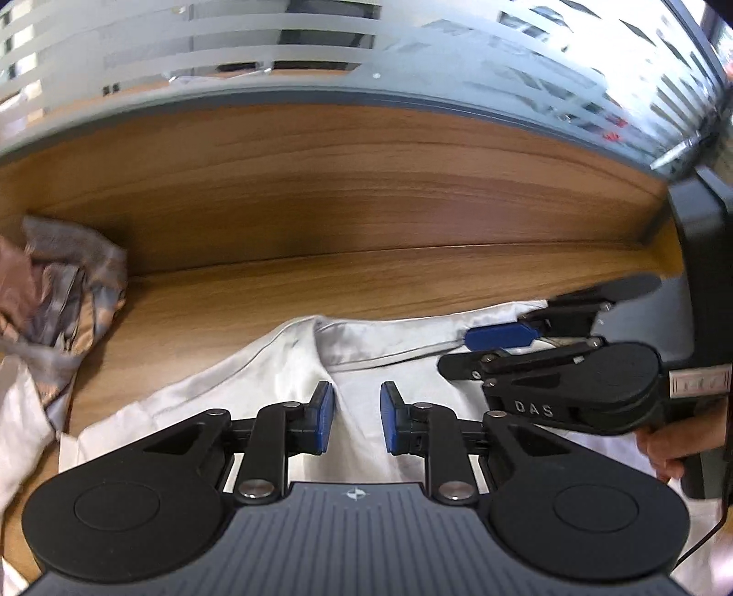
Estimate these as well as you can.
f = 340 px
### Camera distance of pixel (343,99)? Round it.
18 centimeters

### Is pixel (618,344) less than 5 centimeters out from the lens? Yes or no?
no

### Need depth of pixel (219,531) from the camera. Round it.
5 centimeters

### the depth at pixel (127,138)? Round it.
15 centimeters

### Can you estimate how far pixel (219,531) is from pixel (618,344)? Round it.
17 centimeters

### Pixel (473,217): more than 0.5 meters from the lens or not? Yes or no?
no

